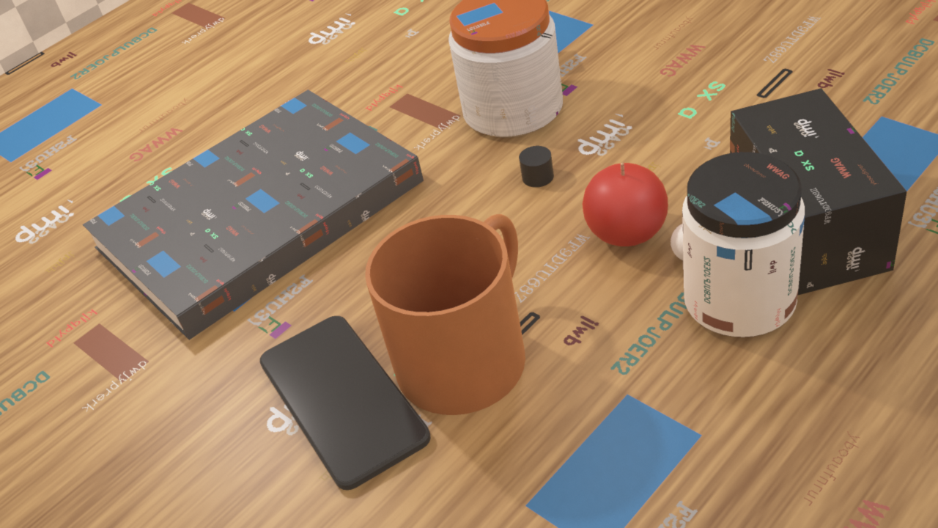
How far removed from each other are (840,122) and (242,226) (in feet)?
1.490

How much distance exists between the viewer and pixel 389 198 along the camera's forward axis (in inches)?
34.02

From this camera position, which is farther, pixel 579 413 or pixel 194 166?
pixel 194 166

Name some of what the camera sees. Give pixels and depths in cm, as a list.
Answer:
- cylinder (536, 166): 83.9 cm
- book (251, 209): 84.8 cm

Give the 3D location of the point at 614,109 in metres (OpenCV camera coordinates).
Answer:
(0.126, -0.133, 0.912)

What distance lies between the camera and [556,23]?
1026mm

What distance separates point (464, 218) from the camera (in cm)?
69.2

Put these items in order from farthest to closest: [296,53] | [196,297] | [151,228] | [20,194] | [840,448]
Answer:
[296,53], [20,194], [151,228], [196,297], [840,448]

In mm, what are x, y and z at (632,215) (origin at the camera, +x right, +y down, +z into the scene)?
(116, -35, 749)

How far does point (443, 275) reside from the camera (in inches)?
28.83

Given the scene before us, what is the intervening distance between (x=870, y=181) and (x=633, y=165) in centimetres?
16.4

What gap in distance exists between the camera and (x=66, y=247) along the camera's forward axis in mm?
892

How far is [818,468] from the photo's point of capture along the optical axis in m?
0.629

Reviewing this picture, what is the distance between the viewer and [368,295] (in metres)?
0.794

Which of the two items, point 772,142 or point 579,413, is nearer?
point 579,413

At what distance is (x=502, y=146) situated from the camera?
35.41 inches

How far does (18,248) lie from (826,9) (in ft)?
2.458

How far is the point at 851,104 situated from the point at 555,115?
243mm
